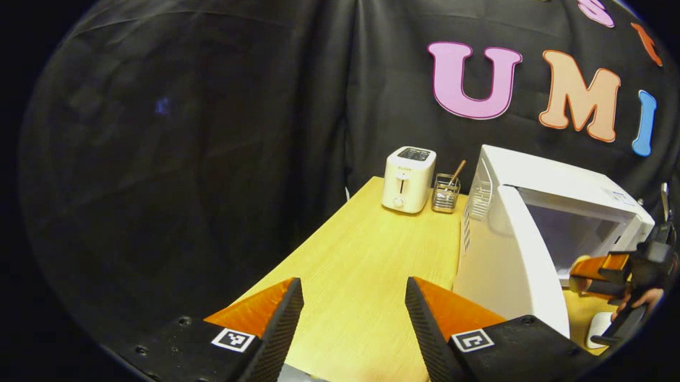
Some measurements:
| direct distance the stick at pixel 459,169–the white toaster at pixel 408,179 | 10 inches |
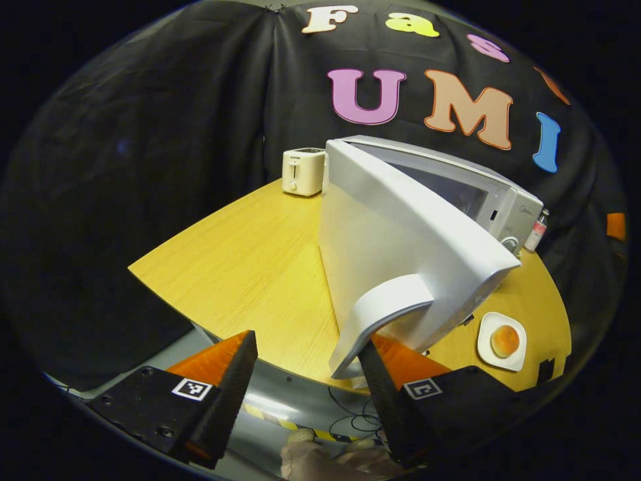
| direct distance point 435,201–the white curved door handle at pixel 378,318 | 3 inches |
